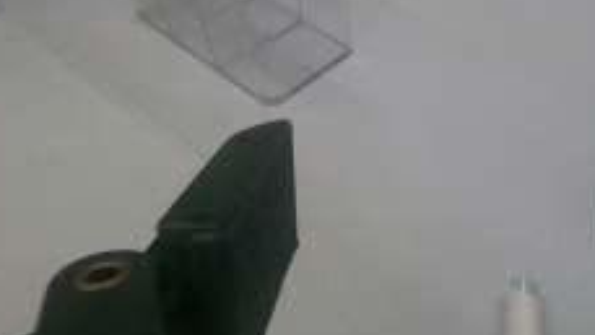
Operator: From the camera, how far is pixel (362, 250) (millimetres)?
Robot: 219
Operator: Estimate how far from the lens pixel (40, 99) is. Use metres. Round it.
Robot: 0.30
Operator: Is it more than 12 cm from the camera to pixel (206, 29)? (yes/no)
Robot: Yes.
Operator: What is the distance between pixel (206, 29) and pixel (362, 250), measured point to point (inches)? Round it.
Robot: 5
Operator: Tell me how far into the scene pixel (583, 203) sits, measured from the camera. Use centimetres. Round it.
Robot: 22
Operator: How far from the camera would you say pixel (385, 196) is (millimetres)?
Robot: 234
